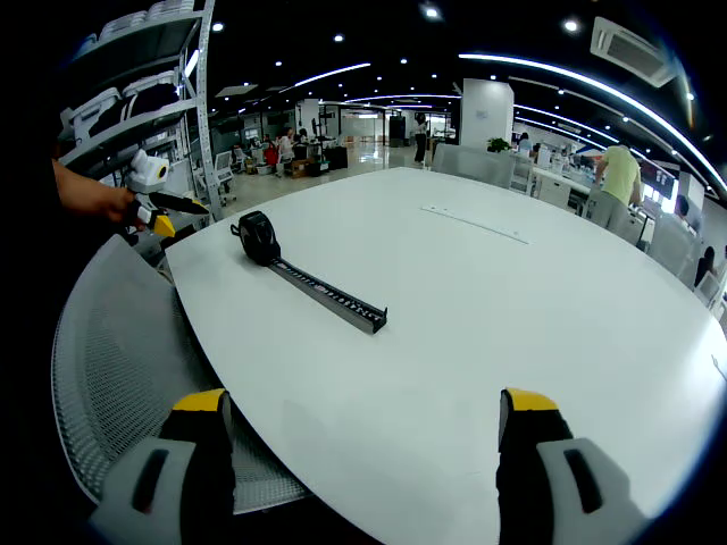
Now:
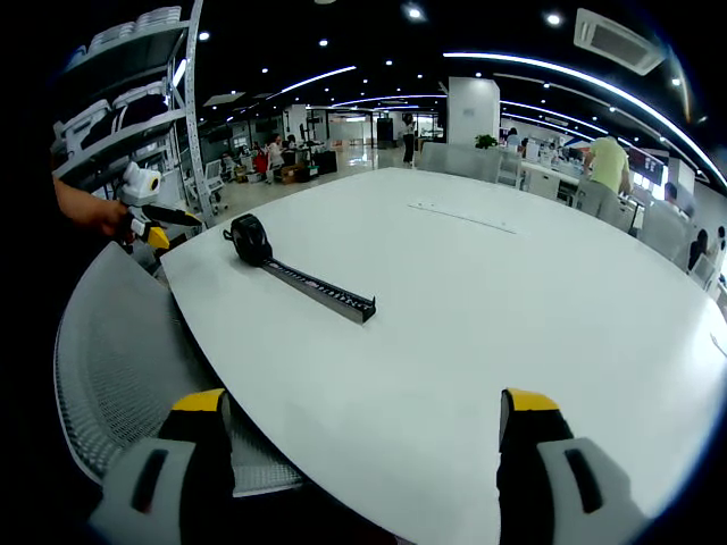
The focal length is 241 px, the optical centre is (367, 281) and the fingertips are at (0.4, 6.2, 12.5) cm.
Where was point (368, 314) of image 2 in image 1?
[378, 325]
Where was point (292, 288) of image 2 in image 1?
[300, 291]
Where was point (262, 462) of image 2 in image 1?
[262, 477]
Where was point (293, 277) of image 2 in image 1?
[302, 280]
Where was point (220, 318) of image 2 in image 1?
[224, 315]
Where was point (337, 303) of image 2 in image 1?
[347, 311]
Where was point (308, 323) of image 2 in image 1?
[315, 329]
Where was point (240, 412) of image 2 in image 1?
[241, 418]
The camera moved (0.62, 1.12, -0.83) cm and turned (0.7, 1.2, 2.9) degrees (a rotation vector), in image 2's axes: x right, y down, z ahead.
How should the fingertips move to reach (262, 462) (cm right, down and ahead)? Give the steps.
Match in image 1: (262, 477)
Lens distortion: too large to triangulate
Depth ~ 13.8 cm
Right of the camera ~ -8.4 cm
Down from the camera ~ 14.6 cm
From the fingertips = (right, down, depth) - fingertips = (-8.4, 14.6, 13.8) - (0.4, 6.2, 12.5) = (-8.8, 8.4, 1.3) cm
Would closing now pinch that exact spot? no
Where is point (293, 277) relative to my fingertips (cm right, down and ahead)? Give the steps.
Match in image 1: (302, 280)
Lens distortion: small
With the camera's turn undone = (302, 280) rotated by (-0.7, -1.2, -2.9) degrees = (297, 286)
Disparity in y = 286 - 277 = 9 px, too small to triangulate
Depth ~ 34.9 cm
Right of the camera ~ -11.1 cm
Down from the camera ~ -0.5 cm
From the fingertips = (right, down, depth) - fingertips = (-11.1, -0.5, 34.9) - (0.4, 6.2, 12.5) = (-11.5, -6.7, 22.4) cm
Would closing now pinch that exact spot? no
